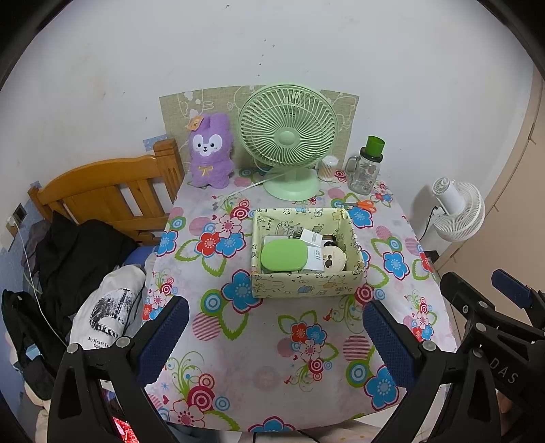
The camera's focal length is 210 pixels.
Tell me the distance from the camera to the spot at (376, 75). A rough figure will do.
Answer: ~43 cm
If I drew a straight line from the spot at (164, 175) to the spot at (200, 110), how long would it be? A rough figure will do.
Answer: ~25 cm
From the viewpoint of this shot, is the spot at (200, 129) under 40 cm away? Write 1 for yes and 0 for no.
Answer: 0
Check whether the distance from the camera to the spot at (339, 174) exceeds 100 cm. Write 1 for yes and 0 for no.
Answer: 0
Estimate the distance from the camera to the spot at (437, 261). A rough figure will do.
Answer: ~123 cm
